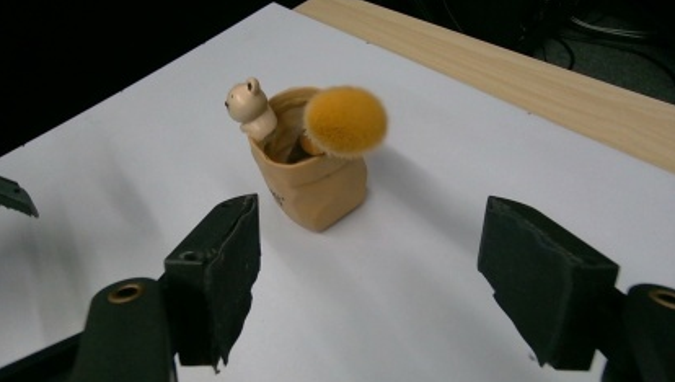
Query: I'm trying to tell which is farther from the camera, the spot at (416, 85) or the spot at (46, 371).
Result: the spot at (416, 85)
Query: which is deeper the cup at (317, 186) or the spot at (361, 12)
Result: the spot at (361, 12)
Query: How far does the camera sit from the spot at (284, 160)? A rough figure will do. Spell it out.
Result: two hundred sixty-seven millimetres
